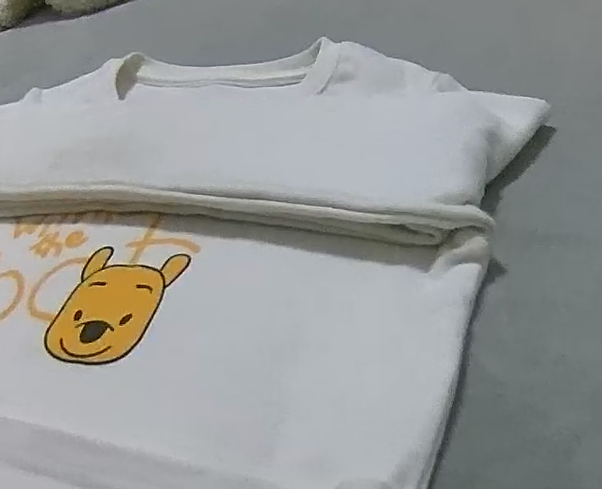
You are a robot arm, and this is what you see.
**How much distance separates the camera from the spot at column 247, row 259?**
The spot at column 247, row 259 sits about 9.6 in away.

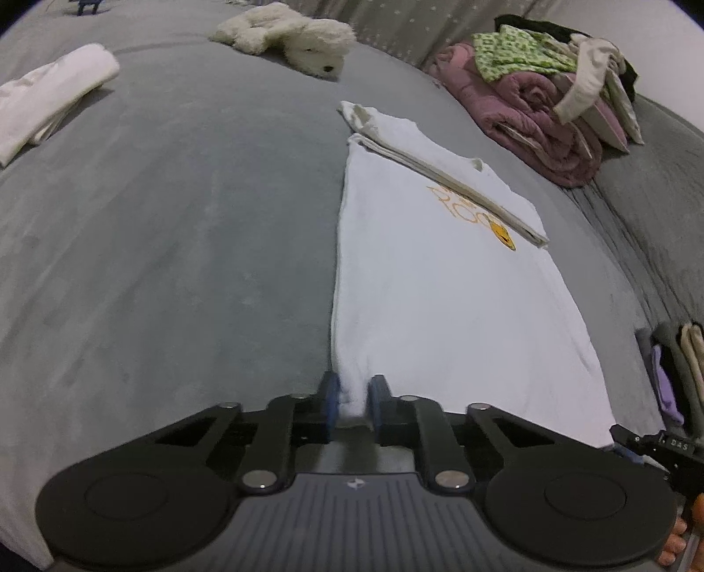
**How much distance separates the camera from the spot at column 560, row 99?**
The spot at column 560, row 99 sits about 30.0 in away.

